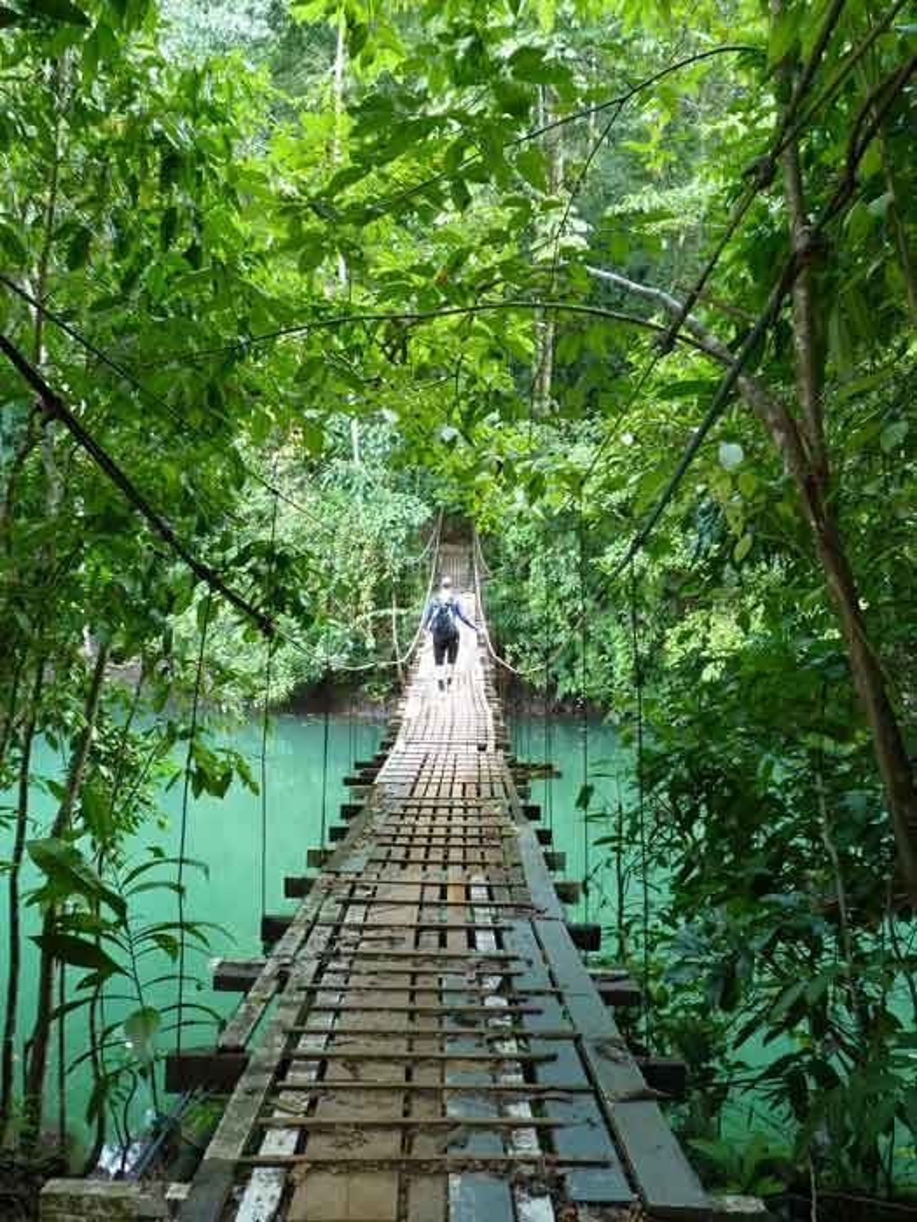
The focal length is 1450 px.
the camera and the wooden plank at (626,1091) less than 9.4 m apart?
Yep
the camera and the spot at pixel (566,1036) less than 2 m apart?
Nope
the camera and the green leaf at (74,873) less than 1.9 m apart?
Nope
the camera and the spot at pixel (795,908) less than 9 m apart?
Yep
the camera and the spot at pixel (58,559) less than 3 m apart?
Nope
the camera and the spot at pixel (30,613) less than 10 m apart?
Yep
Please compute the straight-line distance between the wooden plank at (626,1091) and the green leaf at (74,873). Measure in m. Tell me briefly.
Around 1.84 m.
